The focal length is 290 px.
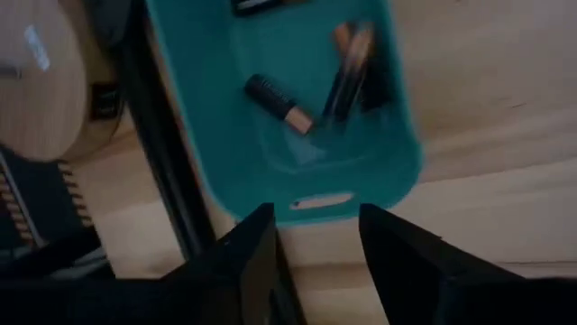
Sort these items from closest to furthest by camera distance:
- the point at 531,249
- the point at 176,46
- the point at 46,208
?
the point at 176,46 < the point at 531,249 < the point at 46,208

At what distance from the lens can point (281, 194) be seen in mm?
172

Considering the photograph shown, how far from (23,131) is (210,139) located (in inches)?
7.10

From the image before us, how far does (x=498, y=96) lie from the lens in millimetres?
152

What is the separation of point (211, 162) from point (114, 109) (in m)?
0.122

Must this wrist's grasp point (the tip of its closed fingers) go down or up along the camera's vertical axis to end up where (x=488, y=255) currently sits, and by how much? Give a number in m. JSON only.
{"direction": "down", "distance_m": 0.034}

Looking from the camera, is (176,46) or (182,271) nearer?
(182,271)

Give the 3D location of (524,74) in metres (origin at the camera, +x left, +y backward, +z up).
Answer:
(-0.119, -0.147, 0.046)

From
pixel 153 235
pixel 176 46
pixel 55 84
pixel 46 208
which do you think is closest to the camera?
pixel 176 46

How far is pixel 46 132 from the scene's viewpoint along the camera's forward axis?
0.714ft

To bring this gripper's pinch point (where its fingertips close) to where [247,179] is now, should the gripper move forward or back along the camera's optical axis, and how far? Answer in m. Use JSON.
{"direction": "forward", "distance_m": 0.062}

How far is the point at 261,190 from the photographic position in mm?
171

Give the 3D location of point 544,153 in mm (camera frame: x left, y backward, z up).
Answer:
(-133, -152, 6)

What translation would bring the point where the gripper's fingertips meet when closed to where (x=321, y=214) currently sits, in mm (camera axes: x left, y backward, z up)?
(-5, -29, -4)

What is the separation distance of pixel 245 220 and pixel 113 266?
0.261m

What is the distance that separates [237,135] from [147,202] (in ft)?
0.416

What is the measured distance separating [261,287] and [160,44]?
122 mm

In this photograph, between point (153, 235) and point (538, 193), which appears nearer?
point (538, 193)

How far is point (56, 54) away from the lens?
196mm

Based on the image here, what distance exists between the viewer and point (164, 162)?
0.206 meters

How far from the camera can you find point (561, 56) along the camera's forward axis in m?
0.141

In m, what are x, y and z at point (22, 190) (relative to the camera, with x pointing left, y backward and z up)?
(1.434, -1.550, -0.133)

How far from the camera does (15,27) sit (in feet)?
0.658

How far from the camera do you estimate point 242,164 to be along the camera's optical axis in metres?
0.171

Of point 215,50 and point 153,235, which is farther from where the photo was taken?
point 153,235

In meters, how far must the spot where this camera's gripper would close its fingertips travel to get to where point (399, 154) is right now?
0.073
